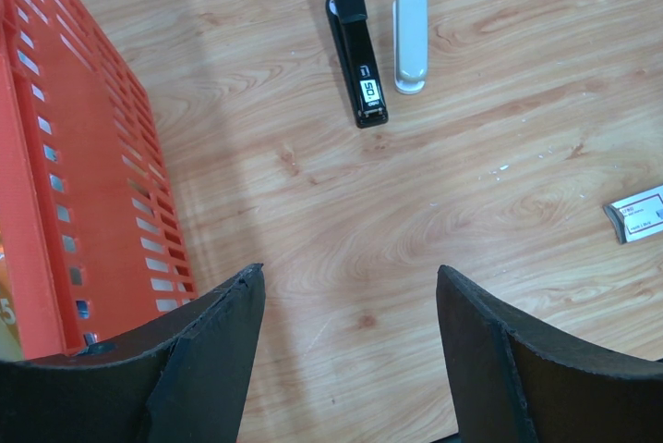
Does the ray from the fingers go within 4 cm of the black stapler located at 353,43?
Nope.
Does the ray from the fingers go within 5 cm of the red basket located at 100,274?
Nope.
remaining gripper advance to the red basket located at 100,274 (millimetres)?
25 mm.
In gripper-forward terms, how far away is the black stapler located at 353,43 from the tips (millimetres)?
277 mm.
